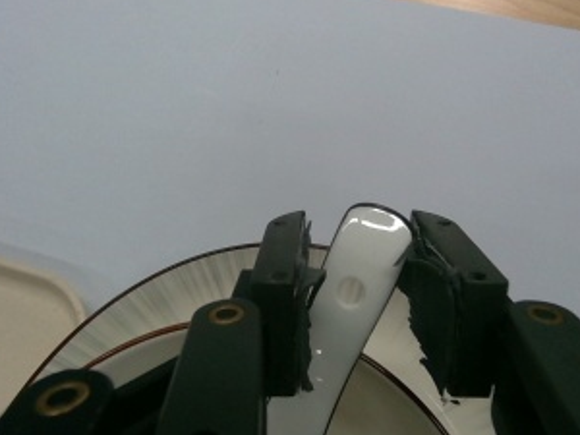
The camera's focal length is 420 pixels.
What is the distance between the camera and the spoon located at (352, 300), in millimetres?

Around 98 millimetres.

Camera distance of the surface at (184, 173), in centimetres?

It's about 21.6 centimetres away.

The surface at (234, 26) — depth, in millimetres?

Looks like 269 millimetres.

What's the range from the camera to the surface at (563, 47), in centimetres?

Its depth is about 24.6 centimetres.

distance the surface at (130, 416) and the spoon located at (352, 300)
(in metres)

About 0.053 metres apart.

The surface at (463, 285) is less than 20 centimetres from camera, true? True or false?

True

